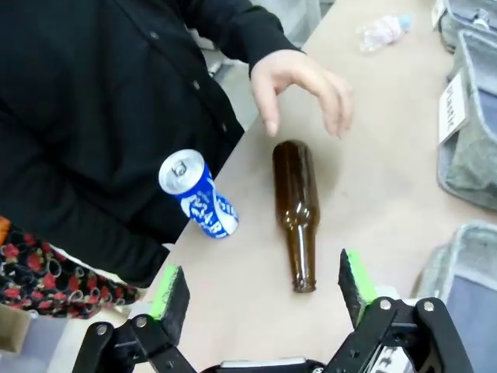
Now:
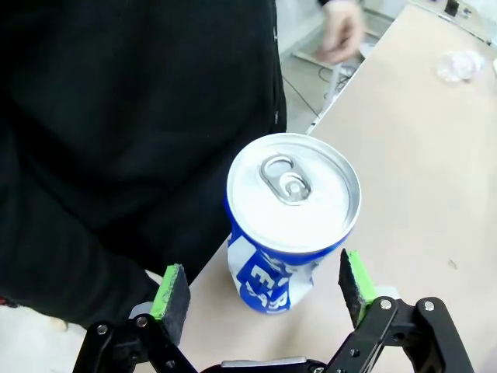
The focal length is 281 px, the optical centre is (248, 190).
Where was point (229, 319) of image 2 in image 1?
[200, 245]
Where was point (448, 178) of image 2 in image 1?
[349, 133]
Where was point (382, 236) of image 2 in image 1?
hidden
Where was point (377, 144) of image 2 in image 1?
[291, 125]
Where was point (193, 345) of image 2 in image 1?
[183, 262]
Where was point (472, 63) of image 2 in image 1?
[389, 28]
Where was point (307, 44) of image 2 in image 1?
[297, 32]
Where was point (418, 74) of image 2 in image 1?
[338, 55]
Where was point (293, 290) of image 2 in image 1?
[221, 220]
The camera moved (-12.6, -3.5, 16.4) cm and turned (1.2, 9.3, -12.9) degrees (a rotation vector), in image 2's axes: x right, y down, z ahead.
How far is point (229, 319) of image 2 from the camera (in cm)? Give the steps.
In image 1: (200, 245)
Lens distortion: too large to triangulate
Depth by eye ≈ 18.9 cm
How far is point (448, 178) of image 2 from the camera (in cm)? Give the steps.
In image 1: (349, 133)
Lens distortion: too large to triangulate
Depth by eye ≈ 26.3 cm
